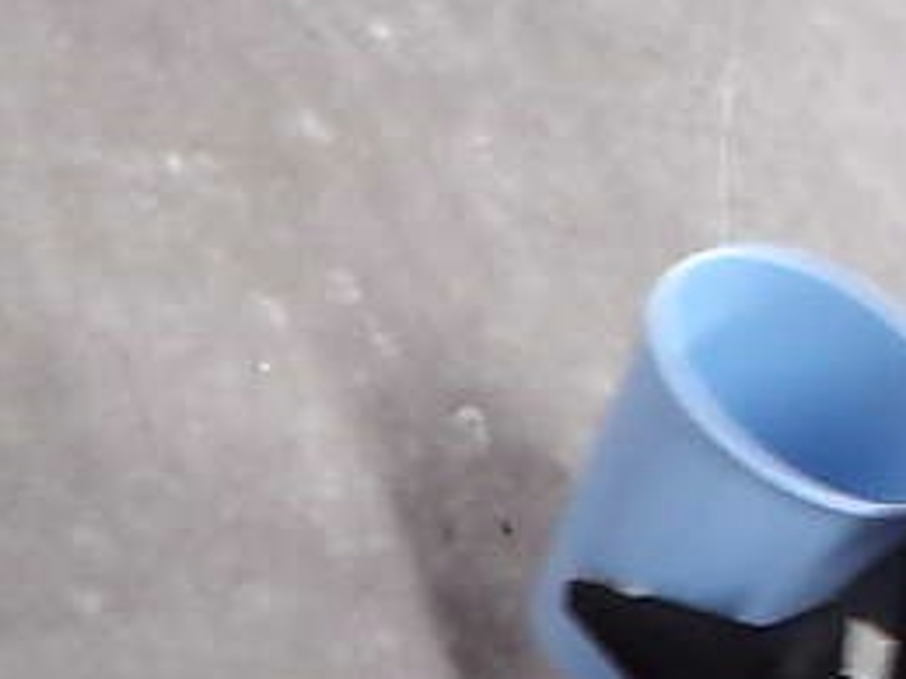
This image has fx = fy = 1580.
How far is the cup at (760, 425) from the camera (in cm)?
42.5
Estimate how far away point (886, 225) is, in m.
0.782
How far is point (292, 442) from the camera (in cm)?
48.8
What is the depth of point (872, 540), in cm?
37.0
